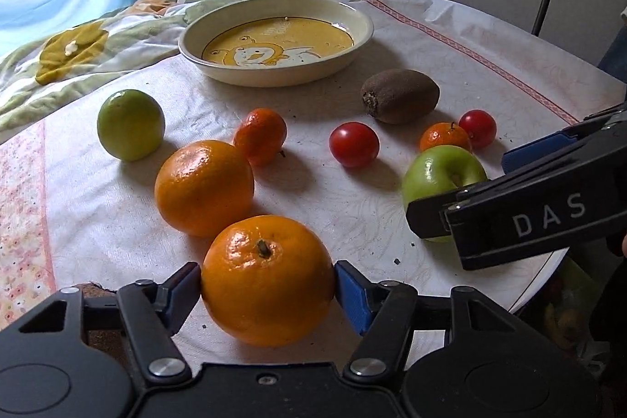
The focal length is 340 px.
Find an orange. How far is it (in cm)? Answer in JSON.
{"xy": [266, 271], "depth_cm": 12.5}
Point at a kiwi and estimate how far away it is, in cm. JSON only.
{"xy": [398, 96], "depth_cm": 22.8}
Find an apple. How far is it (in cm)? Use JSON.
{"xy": [444, 168], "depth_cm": 15.6}
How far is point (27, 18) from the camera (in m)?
1.05
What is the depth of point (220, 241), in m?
0.14
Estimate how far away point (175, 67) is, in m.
0.35
